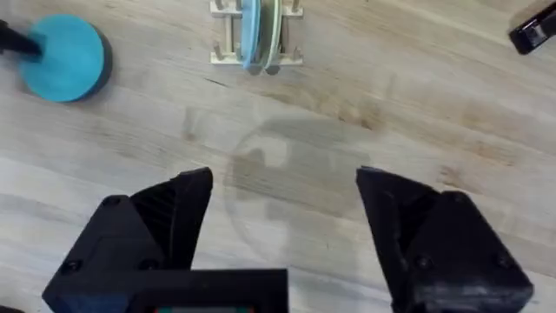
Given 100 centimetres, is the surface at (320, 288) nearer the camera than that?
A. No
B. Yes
B. Yes
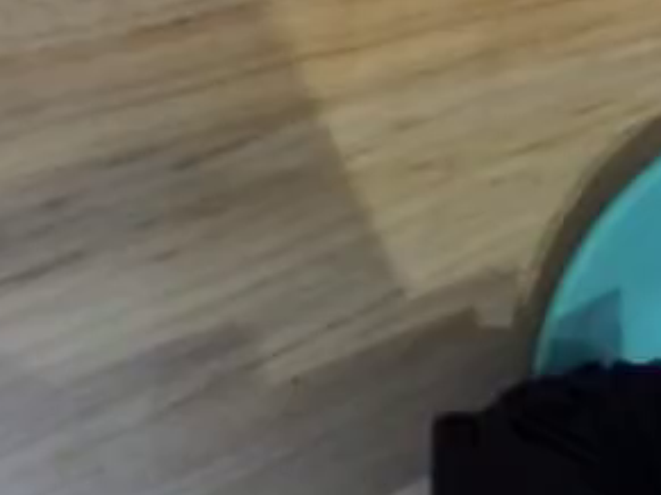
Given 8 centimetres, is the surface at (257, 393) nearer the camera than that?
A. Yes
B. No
B. No
